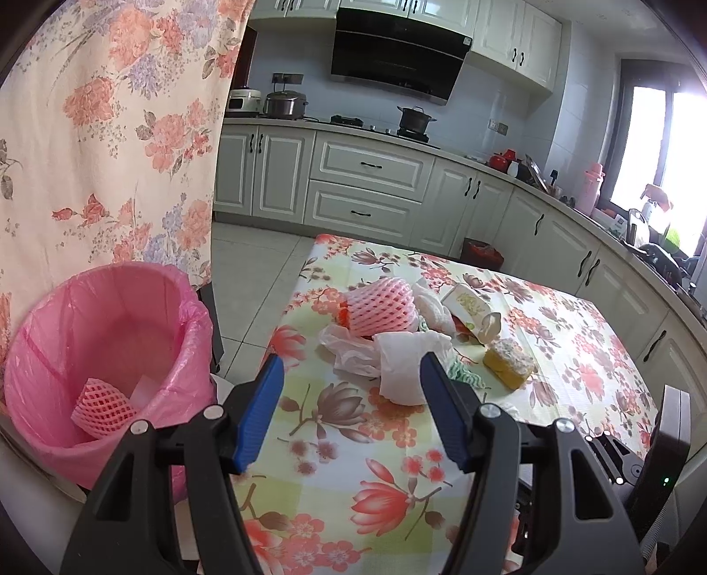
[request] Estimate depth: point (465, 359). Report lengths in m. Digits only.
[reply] 0.33
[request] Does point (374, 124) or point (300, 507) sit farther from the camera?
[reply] point (374, 124)
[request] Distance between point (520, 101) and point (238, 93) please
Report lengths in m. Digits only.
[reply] 2.22
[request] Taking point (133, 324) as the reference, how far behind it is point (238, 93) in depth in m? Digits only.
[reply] 1.17
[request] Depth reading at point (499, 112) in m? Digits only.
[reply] 1.63
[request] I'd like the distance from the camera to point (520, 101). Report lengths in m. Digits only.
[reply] 1.53
